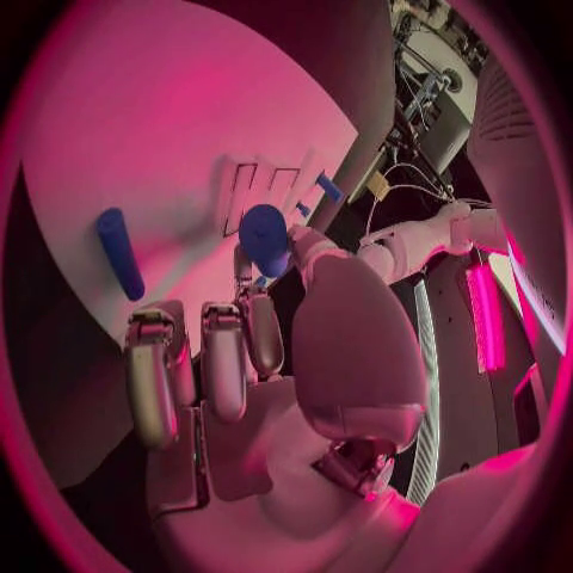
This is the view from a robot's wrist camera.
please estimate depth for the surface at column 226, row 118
It's about 7.4cm away.
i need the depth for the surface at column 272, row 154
Depth: 12.7cm.
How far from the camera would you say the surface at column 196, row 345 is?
I'd estimate 26.7cm.
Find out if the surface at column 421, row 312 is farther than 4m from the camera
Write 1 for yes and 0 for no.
0
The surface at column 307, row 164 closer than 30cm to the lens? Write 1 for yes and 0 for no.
1
